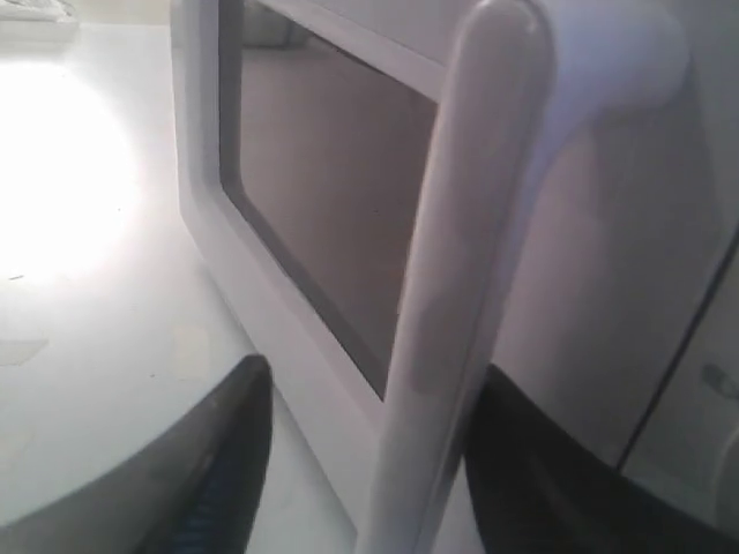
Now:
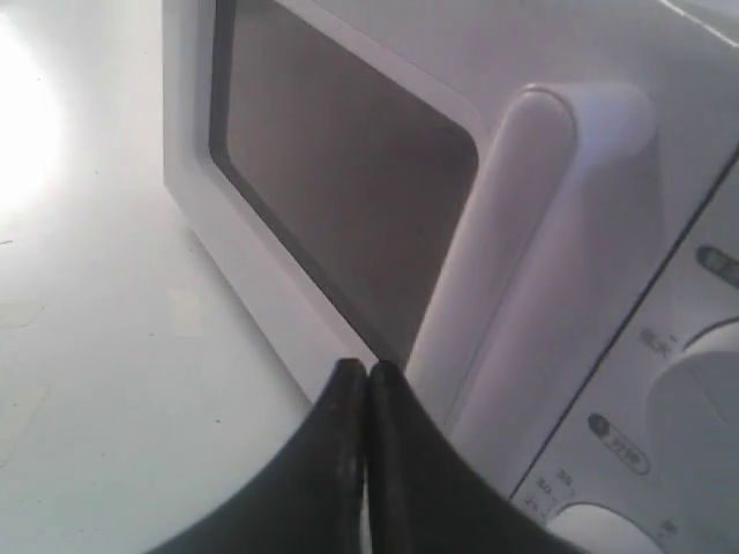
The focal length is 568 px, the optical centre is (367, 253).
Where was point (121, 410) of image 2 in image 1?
[105, 459]
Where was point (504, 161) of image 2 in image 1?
[456, 102]
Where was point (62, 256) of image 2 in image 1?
[71, 293]
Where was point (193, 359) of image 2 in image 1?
[191, 403]
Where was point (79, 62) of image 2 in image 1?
[119, 108]
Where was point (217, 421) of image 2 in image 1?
hidden
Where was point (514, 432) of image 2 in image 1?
hidden
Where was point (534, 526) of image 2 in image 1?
on the gripper
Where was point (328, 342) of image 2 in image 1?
[327, 382]
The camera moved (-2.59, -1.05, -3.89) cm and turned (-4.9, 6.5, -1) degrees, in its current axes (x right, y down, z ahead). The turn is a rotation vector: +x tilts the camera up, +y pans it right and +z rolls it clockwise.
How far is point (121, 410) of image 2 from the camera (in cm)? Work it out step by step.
Match in image 1: (105, 459)
Lens distortion: small
With the camera's turn undone = (105, 459) rotated by (4.9, -6.5, 1) degrees = (27, 411)
Shift in x = 27 − 121 = -94 px
Pixels from centre = 27 − 367 = -340 px
Depth = (focal length × move right − pixels from centre × move ahead) / shift = (568 × (-2.59) − (-340) × (-3.89)) / (-94) = (-1471.12 − 1322.6) / (-94) = -2793.72 / (-94) = 29.7 cm
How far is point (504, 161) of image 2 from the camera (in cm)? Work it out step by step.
Match in image 1: (456, 102)
Lens distortion: small
With the camera's turn undone = (456, 102) rotated by (4.9, -6.5, 1) degrees = (395, 52)
Shift in x = 395 − 504 = -109 px
Pixels from centre = 395 − 367 = 28 px
Depth = (focal length × move right − pixels from centre × move ahead) / shift = (568 × (-2.59) − 28 × (-3.89)) / (-109) = (-1471.12 − (-108.92)) / (-109) = -1362.2 / (-109) = 12.5 cm
